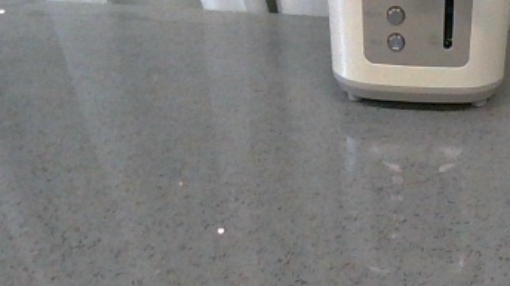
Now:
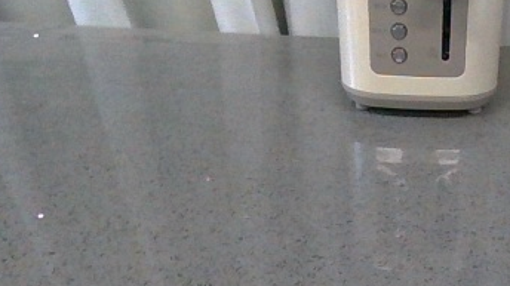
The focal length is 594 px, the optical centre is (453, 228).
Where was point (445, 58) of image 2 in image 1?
[447, 46]
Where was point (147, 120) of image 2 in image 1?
[117, 112]
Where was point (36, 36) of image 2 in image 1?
[1, 12]
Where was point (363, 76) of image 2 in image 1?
[357, 65]
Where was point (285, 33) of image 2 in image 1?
[273, 10]
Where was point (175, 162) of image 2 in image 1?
[145, 162]
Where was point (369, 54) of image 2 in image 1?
[363, 40]
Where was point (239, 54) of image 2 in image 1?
[223, 34]
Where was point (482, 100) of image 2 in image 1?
[487, 91]
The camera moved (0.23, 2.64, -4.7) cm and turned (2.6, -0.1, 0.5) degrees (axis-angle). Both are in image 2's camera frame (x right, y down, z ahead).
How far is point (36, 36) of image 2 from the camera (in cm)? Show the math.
Same point in image 1: (1, 12)
Lens distortion: too large to triangulate
Depth by eye ≈ 76.1 cm
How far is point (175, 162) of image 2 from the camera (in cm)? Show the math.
Same point in image 1: (145, 162)
Lens distortion: small
Without the rotation = (145, 162) rotated by (-2.6, 0.1, -0.5) degrees = (147, 192)
Disparity in y = 192 - 162 = 30 px
Pixels from centre = 192 - 228 = -36 px
Depth = (focal length × move down - pixels from centre × move ahead) / disparity = (594 × 2.64 - (-36) × (-4.7)) / 30 = (1568.16 - 169.2) / 30 = 1398.96 / 30 = 46.6 cm
